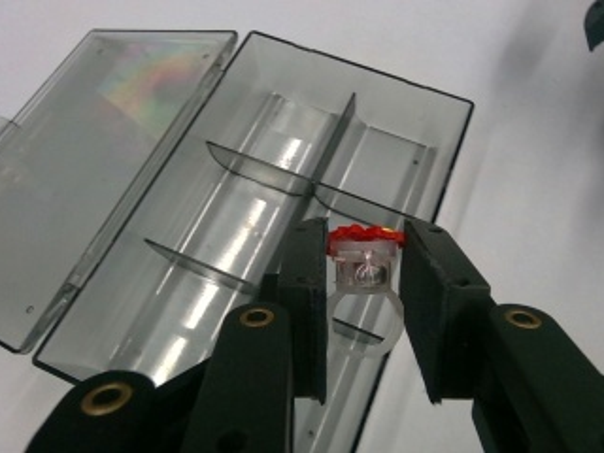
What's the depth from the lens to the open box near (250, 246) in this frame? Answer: 217 millimeters
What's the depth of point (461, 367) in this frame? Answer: 74 millimeters
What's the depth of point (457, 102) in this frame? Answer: 197 millimeters
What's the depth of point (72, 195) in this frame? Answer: 237 millimeters
